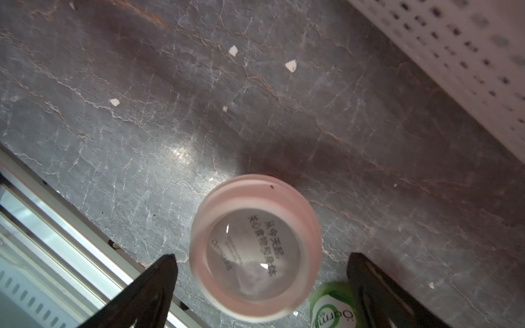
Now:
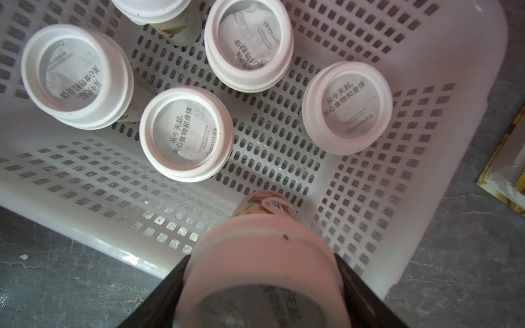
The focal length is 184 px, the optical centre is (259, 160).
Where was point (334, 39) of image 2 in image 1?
out of view
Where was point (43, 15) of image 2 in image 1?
out of view
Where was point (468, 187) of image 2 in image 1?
out of view
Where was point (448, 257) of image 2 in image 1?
out of view
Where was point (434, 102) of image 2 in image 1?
out of view
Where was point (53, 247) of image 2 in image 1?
[152, 97]
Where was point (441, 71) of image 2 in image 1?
out of view
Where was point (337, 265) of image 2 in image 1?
on the gripper
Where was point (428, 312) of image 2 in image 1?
out of view
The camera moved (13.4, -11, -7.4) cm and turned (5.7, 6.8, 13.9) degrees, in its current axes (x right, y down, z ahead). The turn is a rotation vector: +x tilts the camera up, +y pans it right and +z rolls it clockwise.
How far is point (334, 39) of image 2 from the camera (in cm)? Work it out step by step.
Match in image 1: out of view, so can't triangulate
Depth ≈ 19.7 cm
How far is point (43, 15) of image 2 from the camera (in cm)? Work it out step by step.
Match in image 1: out of view, so can't triangulate
Depth ≈ 14.7 cm
